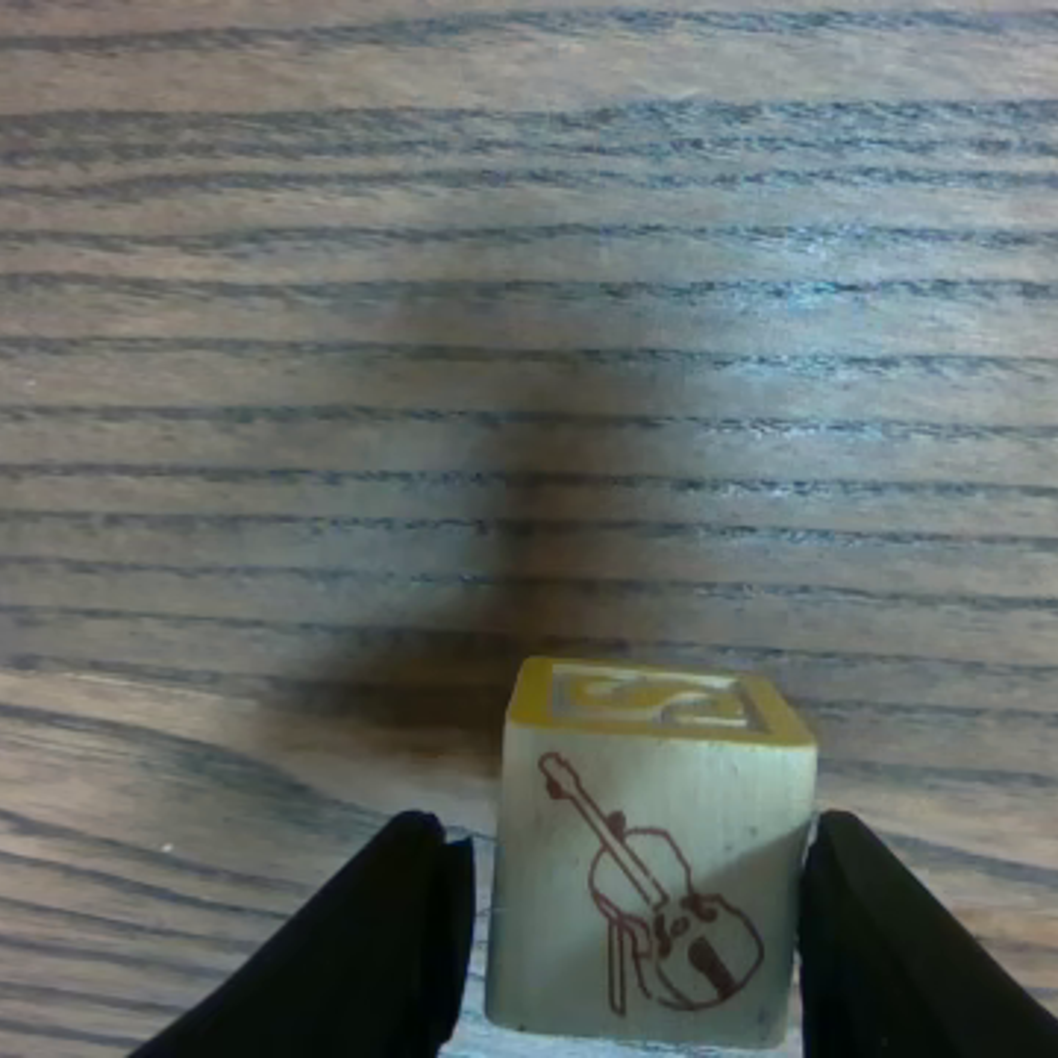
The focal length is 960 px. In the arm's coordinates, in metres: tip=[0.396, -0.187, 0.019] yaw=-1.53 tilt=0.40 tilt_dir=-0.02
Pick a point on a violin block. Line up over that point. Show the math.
Violin block: at (653, 753)
Spot straight below the gripper: (592, 868)
Error right in the picture ≈ 0.006 m
Error up in the picture ≈ 0.014 m
Picture right, in the arm's axes = (cos(yaw), sin(yaw)) = (cos(-1.53), sin(-1.53)) = (0.041, -0.999)
Picture up, in the arm's axes = (-sin(yaw), cos(yaw)) = (0.999, 0.041)
Move = error right × picture right + error up × picture up = 0.006 × (0.041, -0.999) + 0.014 × (0.999, 0.041) = (0.014, -0.005) m
New position = tip + move = (0.396, -0.187) + (0.014, -0.005) = (0.410, -0.192) m
Distance to move = √(0.014² + (-0.005)²) = 0.015 m
Lined up before the move (within 0.02 m)? 0.015 < 0.02, so yes
